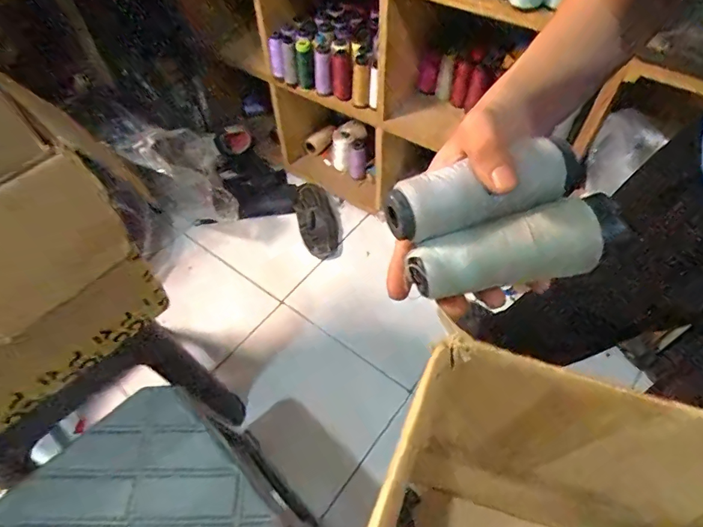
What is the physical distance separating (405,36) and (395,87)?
0.112 metres

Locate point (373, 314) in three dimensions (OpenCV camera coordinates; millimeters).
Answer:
(61, 143, 1249)

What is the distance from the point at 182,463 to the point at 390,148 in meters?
0.910

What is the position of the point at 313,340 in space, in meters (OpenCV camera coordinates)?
(-0.095, 0.192, 1.110)

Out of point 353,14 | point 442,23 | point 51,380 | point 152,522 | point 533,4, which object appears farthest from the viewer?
point 353,14

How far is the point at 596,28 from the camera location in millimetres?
323

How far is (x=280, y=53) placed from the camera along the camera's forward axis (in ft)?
3.626

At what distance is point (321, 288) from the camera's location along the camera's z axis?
4.029ft

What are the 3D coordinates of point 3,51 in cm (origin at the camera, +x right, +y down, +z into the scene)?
(-39.1, -23.9, 50.3)

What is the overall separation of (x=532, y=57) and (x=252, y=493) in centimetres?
48.9

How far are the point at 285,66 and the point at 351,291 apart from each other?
609mm

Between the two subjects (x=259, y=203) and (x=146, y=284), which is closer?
(x=146, y=284)

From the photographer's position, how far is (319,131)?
1473 mm

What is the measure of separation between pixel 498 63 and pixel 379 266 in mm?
597

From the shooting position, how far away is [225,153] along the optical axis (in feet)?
5.092

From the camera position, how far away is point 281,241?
1462mm

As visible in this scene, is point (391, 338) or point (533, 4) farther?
point (391, 338)

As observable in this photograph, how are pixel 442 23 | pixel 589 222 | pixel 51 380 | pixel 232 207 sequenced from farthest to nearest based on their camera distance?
1. pixel 232 207
2. pixel 442 23
3. pixel 51 380
4. pixel 589 222

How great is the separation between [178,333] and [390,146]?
0.734 m

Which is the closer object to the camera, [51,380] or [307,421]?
[51,380]

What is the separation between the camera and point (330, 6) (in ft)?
3.717

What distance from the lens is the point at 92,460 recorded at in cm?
51.1

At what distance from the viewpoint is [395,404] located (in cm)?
102.6
